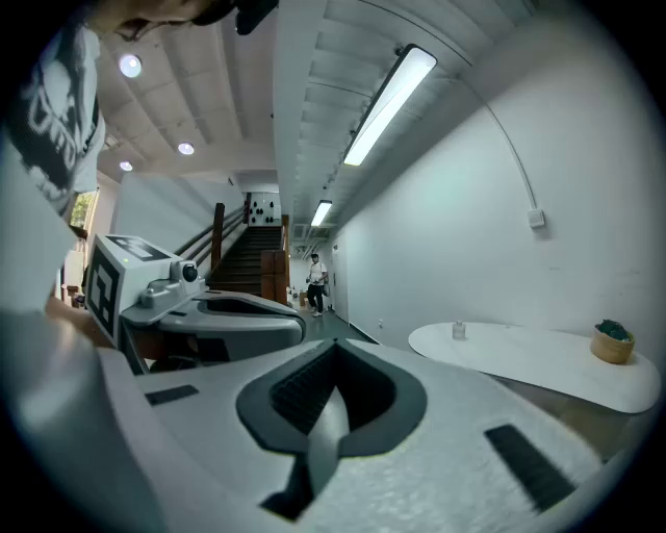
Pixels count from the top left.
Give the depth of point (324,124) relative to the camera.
1.35 m

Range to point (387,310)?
1.95 m

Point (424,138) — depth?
1.20 m

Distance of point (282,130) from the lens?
1.15 m

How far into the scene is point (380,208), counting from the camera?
2.10 m

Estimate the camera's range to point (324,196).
2.94 m

